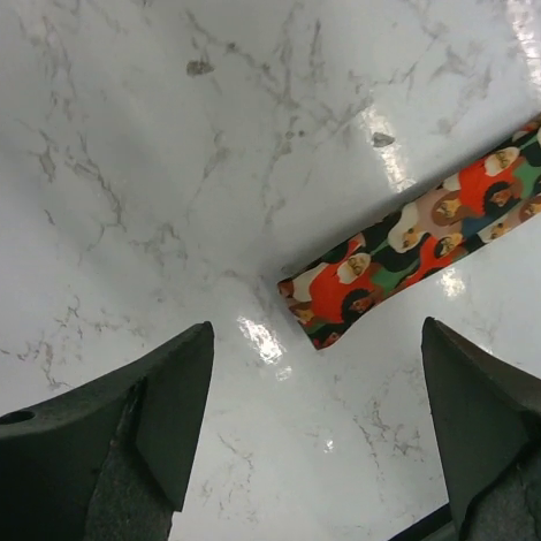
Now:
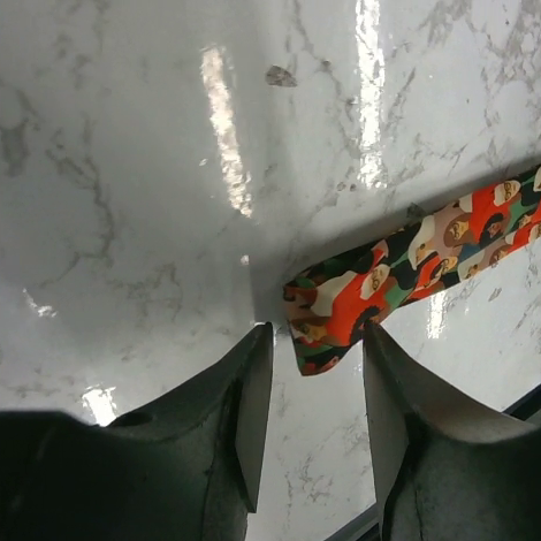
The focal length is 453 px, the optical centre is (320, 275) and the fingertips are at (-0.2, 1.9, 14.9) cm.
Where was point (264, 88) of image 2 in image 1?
[189, 79]
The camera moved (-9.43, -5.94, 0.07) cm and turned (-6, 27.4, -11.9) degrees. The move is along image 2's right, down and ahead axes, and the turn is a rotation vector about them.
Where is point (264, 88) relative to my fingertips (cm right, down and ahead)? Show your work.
In image 1: (189, 79)
Lens distortion: small
Without the rotation = (189, 79) rotated by (6, -27.4, 11.9) degrees = (-54, -112)
Parallax in x = -54 - 264 = -318 px
Pixels from centre = -54 - 320 = -374 px
Depth = (focal length * move right - pixels from centre * move ahead) / parallax = (453 * (-9.43) - (-374) * 0.07) / (-318) = (-4271.79 - (-26.18)) / (-318) = -4245.61 / (-318) = 13.4 cm
Right of the camera = (x - centre x) * depth / focal length = (264 - 320) * 13.4 / 453 = -1.7 cm
Down from the camera = (y - centre y) * depth / focal length = (88 - 275) * 13.4 / 453 = -5.5 cm
Offset = (right, down, depth) - fingertips = (-1.7, -5.5, 13.4) - (-0.2, 1.9, 14.9) = (-1.5, -7.4, -1.5) cm
If I closed now, would that point be between the fingertips? no
